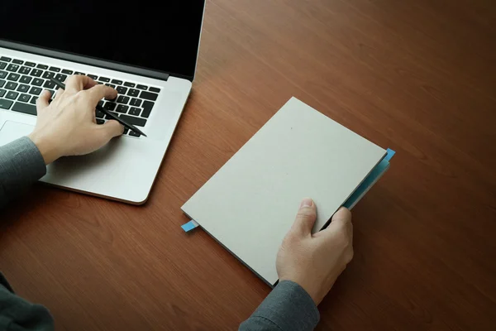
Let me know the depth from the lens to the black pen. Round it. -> 85 cm
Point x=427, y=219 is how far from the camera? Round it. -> 83 cm
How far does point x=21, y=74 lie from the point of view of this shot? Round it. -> 89 cm
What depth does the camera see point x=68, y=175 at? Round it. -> 82 cm
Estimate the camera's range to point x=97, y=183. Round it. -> 81 cm
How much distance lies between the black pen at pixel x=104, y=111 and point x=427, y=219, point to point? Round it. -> 46 cm
